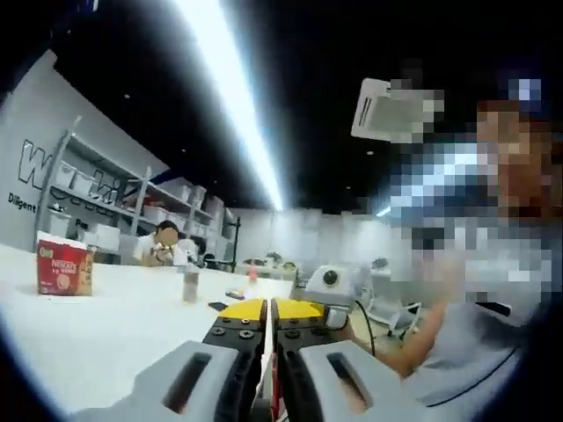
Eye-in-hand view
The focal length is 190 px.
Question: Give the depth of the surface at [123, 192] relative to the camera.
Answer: The distance between the lens and the surface at [123, 192] is 230.1 cm.

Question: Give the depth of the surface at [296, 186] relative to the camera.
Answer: The distance between the lens and the surface at [296, 186] is 422.7 cm.

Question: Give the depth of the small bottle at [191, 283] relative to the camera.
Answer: The distance between the lens and the small bottle at [191, 283] is 74.1 cm.

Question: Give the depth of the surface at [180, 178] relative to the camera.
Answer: The distance between the lens and the surface at [180, 178] is 403.3 cm.

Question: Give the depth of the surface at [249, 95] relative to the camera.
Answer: The distance between the lens and the surface at [249, 95] is 179.6 cm.

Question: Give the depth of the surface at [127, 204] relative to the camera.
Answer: The distance between the lens and the surface at [127, 204] is 235.2 cm.

